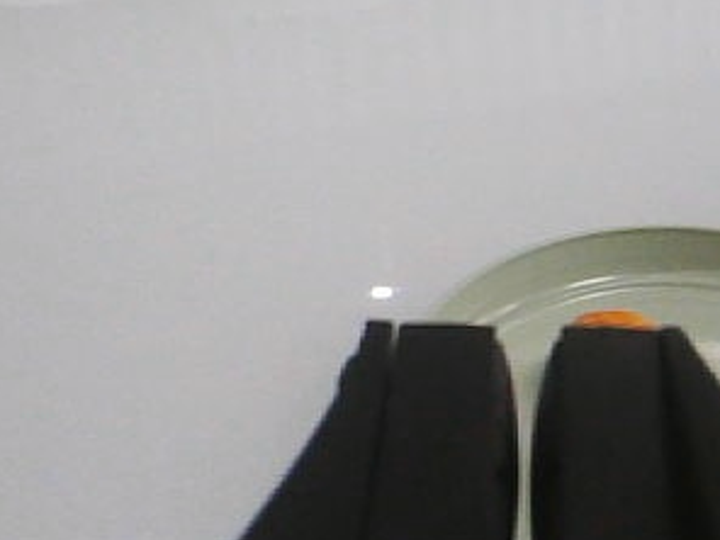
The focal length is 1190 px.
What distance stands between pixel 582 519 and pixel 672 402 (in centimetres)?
1.5

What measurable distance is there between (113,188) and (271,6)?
0.232 metres

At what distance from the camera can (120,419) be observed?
458mm

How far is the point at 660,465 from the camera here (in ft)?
0.303

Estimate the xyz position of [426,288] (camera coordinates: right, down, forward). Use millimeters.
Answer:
(28, 8, 503)

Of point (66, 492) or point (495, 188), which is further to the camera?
point (495, 188)

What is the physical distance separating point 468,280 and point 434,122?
19.1 cm

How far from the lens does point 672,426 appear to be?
9.5cm

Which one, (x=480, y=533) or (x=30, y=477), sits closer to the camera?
(x=480, y=533)

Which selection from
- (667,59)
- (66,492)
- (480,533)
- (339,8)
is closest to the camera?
(480,533)

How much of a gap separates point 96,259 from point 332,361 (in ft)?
0.444

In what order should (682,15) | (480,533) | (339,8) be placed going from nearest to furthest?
1. (480,533)
2. (682,15)
3. (339,8)

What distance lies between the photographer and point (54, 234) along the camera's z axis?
568 mm

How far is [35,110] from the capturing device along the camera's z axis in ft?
2.223

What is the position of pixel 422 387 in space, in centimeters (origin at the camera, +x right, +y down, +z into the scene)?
(0.5, 1.0, 10.1)

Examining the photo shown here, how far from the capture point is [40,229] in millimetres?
573

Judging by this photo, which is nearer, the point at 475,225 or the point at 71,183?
the point at 475,225

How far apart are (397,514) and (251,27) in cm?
68.8

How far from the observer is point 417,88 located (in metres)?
0.661

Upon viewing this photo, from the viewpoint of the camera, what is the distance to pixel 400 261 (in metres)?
0.522

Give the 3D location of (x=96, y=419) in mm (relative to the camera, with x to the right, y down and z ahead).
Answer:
(-93, 52, 459)

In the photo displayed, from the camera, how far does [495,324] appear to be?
1.473 ft

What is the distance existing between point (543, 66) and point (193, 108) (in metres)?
0.196
